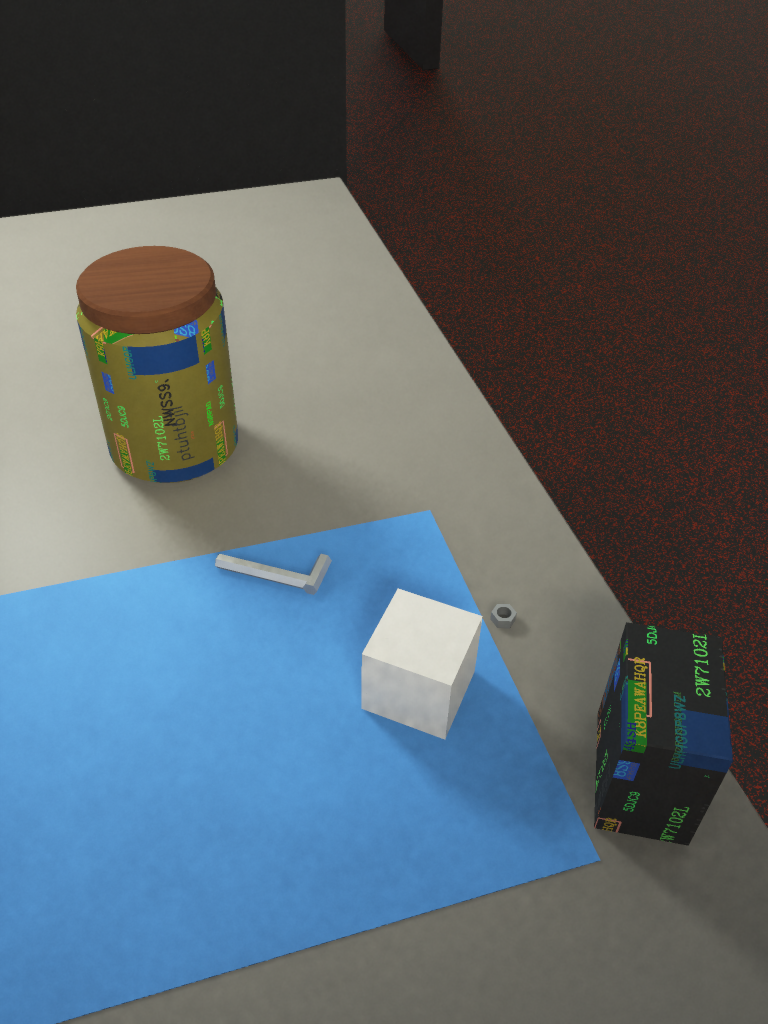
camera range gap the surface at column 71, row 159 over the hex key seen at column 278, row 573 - 126 cm
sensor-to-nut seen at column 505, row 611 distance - 54 cm
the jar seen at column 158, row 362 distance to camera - 55 cm
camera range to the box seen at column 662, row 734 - 40 cm
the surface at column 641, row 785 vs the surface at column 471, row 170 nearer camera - The surface at column 641, row 785
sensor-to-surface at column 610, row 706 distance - 45 cm
